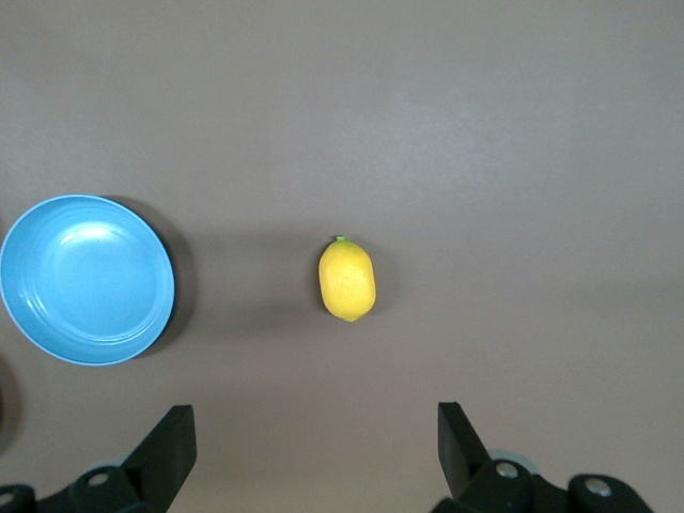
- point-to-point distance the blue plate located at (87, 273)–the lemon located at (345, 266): 30.8 centimetres
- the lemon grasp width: 5.8 centimetres
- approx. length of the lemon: 9.5 centimetres
